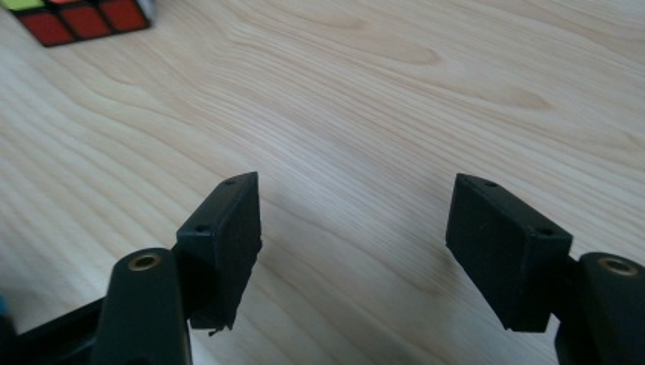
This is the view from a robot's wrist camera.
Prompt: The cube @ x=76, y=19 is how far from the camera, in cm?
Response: 15.9

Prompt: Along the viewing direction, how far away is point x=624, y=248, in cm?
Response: 10.7

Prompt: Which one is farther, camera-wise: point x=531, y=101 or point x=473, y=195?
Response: point x=531, y=101

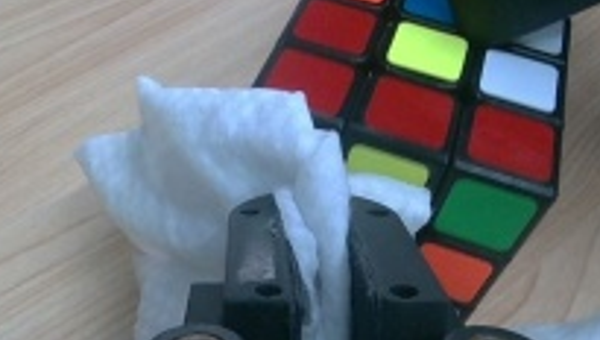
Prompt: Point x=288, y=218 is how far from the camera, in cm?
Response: 9.5

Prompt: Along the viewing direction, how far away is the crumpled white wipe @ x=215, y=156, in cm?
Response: 10.2

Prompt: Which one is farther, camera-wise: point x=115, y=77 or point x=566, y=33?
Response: point x=115, y=77

